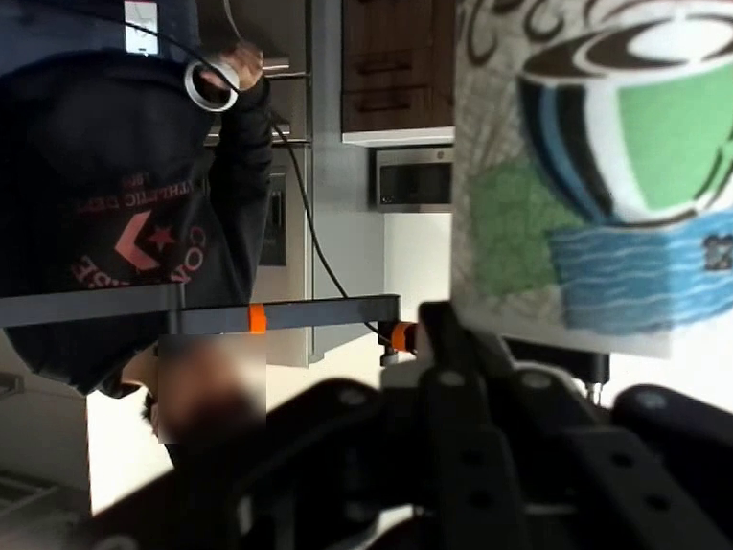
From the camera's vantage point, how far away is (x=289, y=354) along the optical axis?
305.8 cm

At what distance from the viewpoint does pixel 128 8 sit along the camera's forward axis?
4.038 feet

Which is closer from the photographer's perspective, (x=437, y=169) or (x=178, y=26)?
(x=178, y=26)

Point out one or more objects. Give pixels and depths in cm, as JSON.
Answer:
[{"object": "dark-clad person", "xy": [108, 175], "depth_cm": 117.1}]

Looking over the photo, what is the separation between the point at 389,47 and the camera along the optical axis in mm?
2926

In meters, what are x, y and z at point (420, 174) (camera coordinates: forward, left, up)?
(3.385, -0.253, 0.480)

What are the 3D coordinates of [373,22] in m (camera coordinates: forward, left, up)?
(2.936, -0.025, 1.054)

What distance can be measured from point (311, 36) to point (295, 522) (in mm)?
2880

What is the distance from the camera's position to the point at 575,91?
0.371ft

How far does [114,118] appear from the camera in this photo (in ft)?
3.831

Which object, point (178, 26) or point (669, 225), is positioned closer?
point (669, 225)

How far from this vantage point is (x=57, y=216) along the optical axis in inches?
45.80

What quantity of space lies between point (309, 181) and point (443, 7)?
2.867 ft

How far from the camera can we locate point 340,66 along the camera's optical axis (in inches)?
119.88

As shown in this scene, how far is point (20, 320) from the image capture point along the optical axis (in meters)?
0.574

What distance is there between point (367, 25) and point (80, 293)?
8.490 feet

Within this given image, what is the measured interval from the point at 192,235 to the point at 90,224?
0.184 meters
